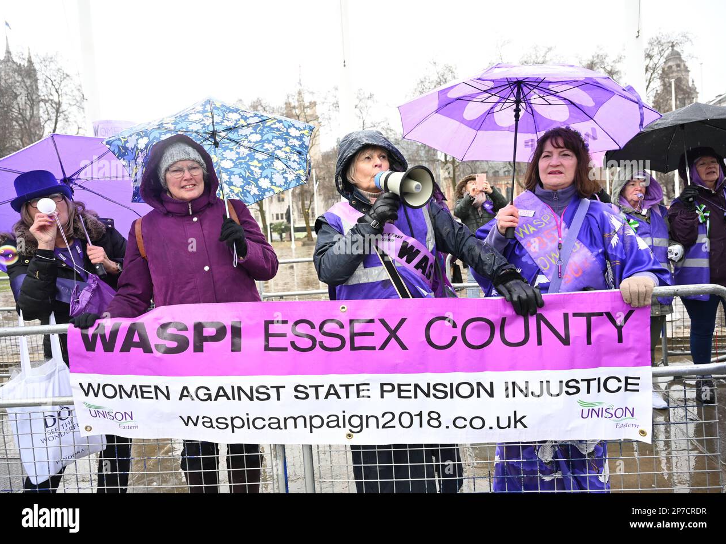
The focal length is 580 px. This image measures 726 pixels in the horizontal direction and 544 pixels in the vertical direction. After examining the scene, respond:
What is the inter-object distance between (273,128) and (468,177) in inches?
150

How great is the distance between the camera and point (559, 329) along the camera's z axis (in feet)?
8.89

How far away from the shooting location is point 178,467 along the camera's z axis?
4.41 metres

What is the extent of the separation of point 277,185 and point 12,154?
2.15m

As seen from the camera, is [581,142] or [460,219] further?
[460,219]

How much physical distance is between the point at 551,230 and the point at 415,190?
0.81 metres

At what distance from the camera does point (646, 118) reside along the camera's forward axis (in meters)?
3.32

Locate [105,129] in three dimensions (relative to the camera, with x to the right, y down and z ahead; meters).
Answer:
(-3.37, -1.87, 7.64)

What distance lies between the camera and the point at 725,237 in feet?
16.4

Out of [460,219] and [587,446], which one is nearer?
[587,446]

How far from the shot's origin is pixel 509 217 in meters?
2.88

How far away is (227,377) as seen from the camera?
2902mm

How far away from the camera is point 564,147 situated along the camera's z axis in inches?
116

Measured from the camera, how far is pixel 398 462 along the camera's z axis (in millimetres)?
2881

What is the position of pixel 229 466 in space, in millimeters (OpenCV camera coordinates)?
(-717, 1045, 3130)

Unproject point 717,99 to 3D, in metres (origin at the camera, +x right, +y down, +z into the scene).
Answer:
(16.44, -8.00, 26.92)

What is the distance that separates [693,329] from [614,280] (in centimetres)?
288

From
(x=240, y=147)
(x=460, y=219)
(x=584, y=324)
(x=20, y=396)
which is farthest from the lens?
(x=460, y=219)

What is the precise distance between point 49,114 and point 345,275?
96.3 ft

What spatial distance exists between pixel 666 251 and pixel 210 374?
4216mm

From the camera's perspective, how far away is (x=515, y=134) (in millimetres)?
3299

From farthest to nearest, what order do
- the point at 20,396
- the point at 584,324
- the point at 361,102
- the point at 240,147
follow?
the point at 361,102
the point at 240,147
the point at 20,396
the point at 584,324

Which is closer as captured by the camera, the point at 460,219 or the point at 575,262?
the point at 575,262
